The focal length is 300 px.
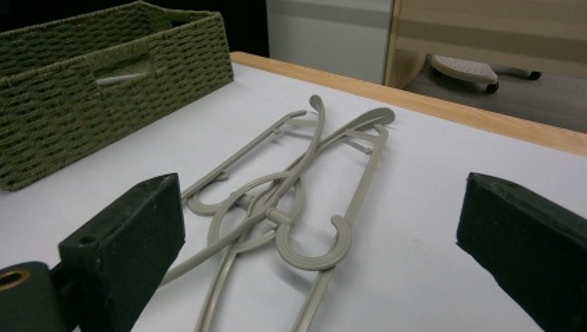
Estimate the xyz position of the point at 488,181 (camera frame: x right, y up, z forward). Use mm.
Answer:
(55, -5, 84)

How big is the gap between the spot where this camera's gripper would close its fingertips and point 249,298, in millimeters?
170

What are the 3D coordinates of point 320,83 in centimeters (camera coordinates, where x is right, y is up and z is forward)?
(5.2, 15.5, 56.9)

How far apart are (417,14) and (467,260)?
1.34 metres

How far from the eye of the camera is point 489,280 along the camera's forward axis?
0.24 m

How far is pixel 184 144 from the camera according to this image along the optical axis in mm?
420

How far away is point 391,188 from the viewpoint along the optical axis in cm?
32.6

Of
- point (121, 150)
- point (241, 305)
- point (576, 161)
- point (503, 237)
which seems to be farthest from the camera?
point (121, 150)

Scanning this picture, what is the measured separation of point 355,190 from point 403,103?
24.1cm

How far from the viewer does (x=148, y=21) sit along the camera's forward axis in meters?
0.64

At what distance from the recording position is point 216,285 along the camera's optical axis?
0.25m

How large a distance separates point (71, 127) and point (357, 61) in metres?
1.42

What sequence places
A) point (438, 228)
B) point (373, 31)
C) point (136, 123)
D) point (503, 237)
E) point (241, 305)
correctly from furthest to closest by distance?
point (373, 31) → point (136, 123) → point (438, 228) → point (241, 305) → point (503, 237)

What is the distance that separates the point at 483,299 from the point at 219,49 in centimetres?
50.6

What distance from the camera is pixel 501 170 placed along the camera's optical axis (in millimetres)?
336

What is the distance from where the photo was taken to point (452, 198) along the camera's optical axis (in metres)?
0.31

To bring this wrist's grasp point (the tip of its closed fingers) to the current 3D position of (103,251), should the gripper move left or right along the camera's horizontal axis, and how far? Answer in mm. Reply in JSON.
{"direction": "left", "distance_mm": 45}

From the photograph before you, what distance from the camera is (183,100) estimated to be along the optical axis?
50.1cm

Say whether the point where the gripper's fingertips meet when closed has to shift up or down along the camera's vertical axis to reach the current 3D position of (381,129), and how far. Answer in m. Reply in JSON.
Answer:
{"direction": "up", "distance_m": 0.052}

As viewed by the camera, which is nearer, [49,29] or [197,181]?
[197,181]

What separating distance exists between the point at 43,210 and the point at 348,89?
1.558ft

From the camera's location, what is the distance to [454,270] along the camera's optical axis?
24.9 cm

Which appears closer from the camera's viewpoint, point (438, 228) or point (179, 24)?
point (438, 228)

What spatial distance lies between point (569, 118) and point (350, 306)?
177.0cm

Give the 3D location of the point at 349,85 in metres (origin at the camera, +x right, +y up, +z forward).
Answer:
(0.105, 0.150, 0.560)

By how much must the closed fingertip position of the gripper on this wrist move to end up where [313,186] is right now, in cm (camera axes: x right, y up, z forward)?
(1.4, -1.6, 22.6)
